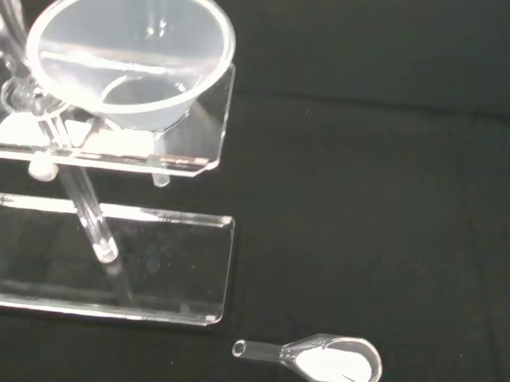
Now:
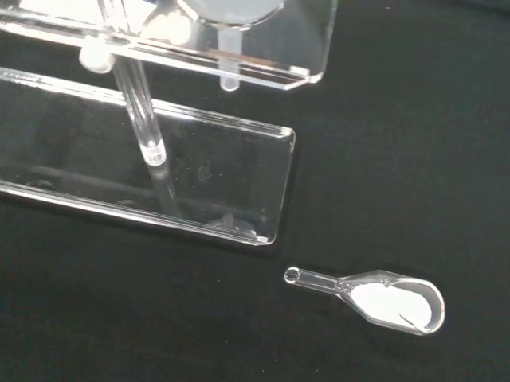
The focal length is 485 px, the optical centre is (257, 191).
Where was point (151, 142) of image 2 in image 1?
[101, 240]
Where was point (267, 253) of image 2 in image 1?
[217, 331]
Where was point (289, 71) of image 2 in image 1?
[194, 161]
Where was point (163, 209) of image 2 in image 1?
[118, 301]
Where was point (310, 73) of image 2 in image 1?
[208, 161]
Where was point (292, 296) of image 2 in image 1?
[241, 369]
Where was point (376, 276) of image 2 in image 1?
[316, 339]
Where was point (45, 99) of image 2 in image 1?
[7, 215]
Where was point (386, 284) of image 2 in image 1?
[323, 346]
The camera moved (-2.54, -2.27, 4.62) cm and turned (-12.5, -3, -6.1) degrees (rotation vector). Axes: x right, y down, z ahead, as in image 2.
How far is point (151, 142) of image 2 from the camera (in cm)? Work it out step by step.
Match in image 1: (101, 240)
Lens distortion: small
With the camera's turn undone = (101, 240) rotated by (12.5, 3, 6.1) degrees = (129, 119)
Disparity in y = 119 - 142 = -23 px
Pixels from centre = 119 - 191 = -72 px
Depth = (focal length * move down - pixels from centre * move ahead) / disparity = (485 * (-2.27) - (-72) * 4.62) / (-23) = (-1100.95 - (-332.64)) / (-23) = -768.31 / (-23) = 33.4 cm
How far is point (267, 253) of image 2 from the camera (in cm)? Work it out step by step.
Match in image 1: (217, 331)
Lens distortion: small
With the camera's turn undone = (217, 331) rotated by (12.5, 3, 6.1) degrees = (235, 218)
Disparity in y = 218 - 253 = -35 px
Pixels from centre = 218 - 191 = 27 px
Depth = (focal length * move down - pixels from centre * move ahead) / disparity = (485 * (-2.27) - 27 * 4.62) / (-35) = (-1100.95 - 124.74) / (-35) = -1225.69 / (-35) = 35.0 cm
